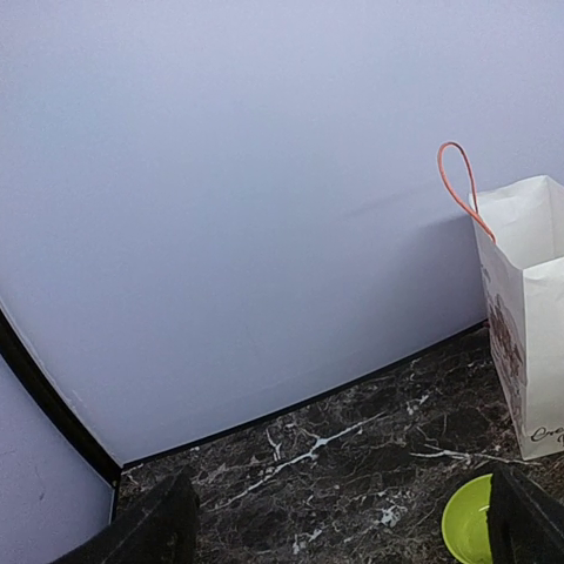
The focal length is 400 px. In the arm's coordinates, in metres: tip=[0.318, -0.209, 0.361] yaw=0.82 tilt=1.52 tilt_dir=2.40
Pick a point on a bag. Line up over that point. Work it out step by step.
Bag: at (558, 269)
Where the gripper would land: below the picture
Gap right in the picture ≈ 0.168 m
Gap up in the picture ≈ 0.213 m
Picture right, in the arm's axes = (cos(yaw), sin(yaw)) = (cos(0.82), sin(0.82)) = (0.682, 0.731)
Picture up, in the arm's axes = (-sin(yaw), cos(yaw)) = (-0.731, 0.682)
Move = gap right × picture right + gap up × picture up = 0.168 × (0.682, 0.731) + 0.213 × (-0.731, 0.682) = (-0.041, 0.268) m
Goal = tip + move = (0.318, -0.209) + (-0.041, 0.268) = (0.277, 0.059) m
Length of the move = √((-0.041)² + 0.268²) = 0.271 m
Already lined up (within 0.02 m)? 0.271 ≥ 0.02, so no
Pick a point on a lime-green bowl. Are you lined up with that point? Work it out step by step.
Lime-green bowl: at (464, 516)
Where the gripper would land: below the picture
Gap right in the picture ≈ 0.055 m
Gap up in the picture ≈ 0.154 m
Picture right, in the arm's axes = (cos(yaw), sin(yaw)) = (cos(0.82), sin(0.82)) = (0.682, 0.731)
Picture up, in the arm's axes = (-sin(yaw), cos(yaw)) = (-0.731, 0.682)
Move = gap right × picture right + gap up × picture up = 0.055 × (0.682, 0.731) + 0.154 × (-0.731, 0.682) = (-0.075, 0.145) m
Goal = tip + move = (0.318, -0.209) + (-0.075, 0.145) = (0.243, -0.064) m
Length of the move = √((-0.075)² + 0.145²) = 0.163 m
Lined up (within 0.02 m)? 0.163 ≥ 0.02, so no
